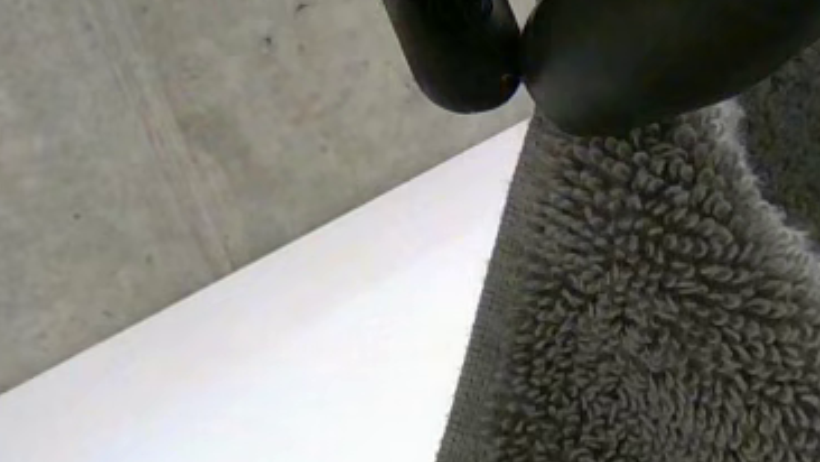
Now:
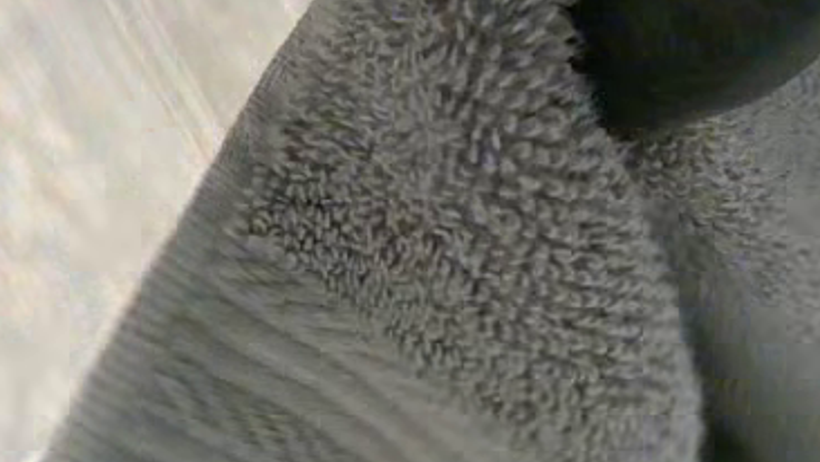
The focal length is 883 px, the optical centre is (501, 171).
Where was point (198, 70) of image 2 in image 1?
[154, 51]
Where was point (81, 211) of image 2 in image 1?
[13, 179]
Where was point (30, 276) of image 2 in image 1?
out of view
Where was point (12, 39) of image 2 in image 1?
out of view
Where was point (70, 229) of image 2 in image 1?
out of view
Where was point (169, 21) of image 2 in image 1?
out of view
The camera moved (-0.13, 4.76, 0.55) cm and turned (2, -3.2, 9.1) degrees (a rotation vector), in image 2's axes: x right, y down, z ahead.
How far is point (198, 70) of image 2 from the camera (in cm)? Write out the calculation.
Same point in image 1: (154, 51)
Lens distortion: small
With the camera's turn undone = (154, 51) rotated by (-2, 3.2, -9.1) degrees = (199, 135)
Parallax in y = 135 − 70 = 65 px
Pixels from centre = 135 − 171 = -36 px
Depth = (focal length × move down − pixels from centre × move ahead) ÷ parallax = (883 × 4.76 − (-36) × 0.55) ÷ 65 = (4203.08 − (-19.8)) ÷ 65 = 4222.88 ÷ 65 = 65.0 cm
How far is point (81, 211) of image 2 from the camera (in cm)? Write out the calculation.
Same point in image 1: (13, 179)
Lens distortion: small
With the camera's turn undone = (13, 179) rotated by (-2, 3.2, -9.1) degrees = (84, 280)
Parallax in y = 280 − 211 = 69 px
Pixels from centre = 280 − 171 = 109 px
Depth = (focal length × move down − pixels from centre × move ahead) ÷ parallax = (883 × 4.76 − 109 × 0.55) ÷ 69 = (4203.08 − 59.95) ÷ 69 = 4143.13 ÷ 69 = 60.0 cm
